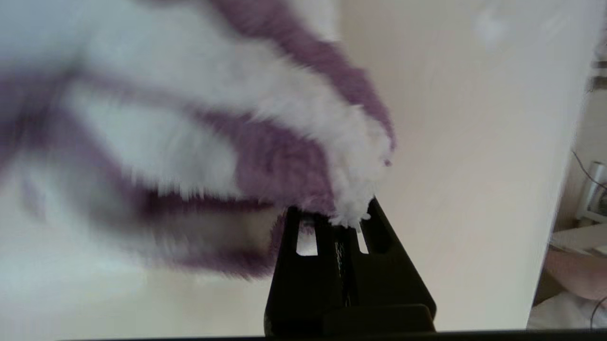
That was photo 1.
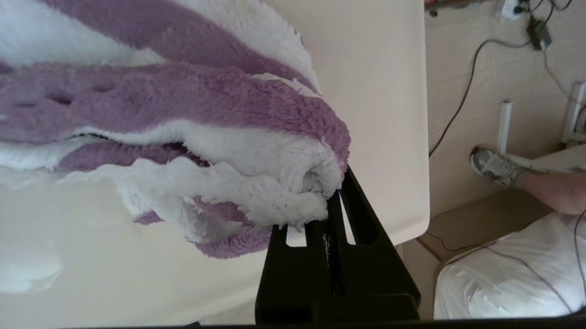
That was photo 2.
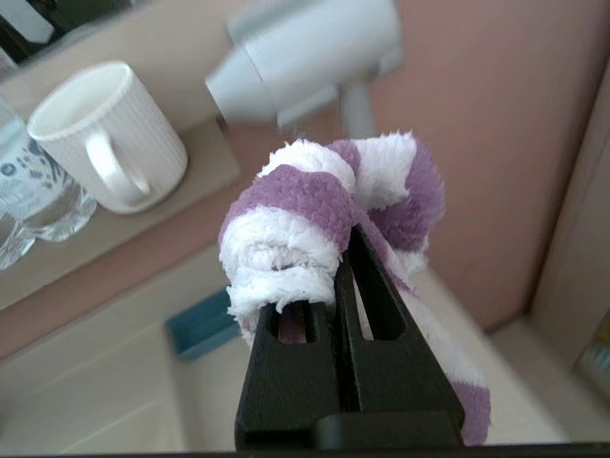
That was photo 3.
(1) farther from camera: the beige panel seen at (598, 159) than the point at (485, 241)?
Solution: no
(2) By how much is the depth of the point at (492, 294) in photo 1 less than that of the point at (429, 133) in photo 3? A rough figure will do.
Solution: 393 mm
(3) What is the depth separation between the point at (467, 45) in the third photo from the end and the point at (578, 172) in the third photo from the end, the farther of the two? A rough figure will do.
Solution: 1283 mm
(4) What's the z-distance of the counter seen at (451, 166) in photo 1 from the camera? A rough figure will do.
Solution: 157 mm
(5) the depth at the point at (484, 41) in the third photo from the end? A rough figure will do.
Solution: 137 mm
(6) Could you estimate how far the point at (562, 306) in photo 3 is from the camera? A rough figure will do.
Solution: 1054 mm
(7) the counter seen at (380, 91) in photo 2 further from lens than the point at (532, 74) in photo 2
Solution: no
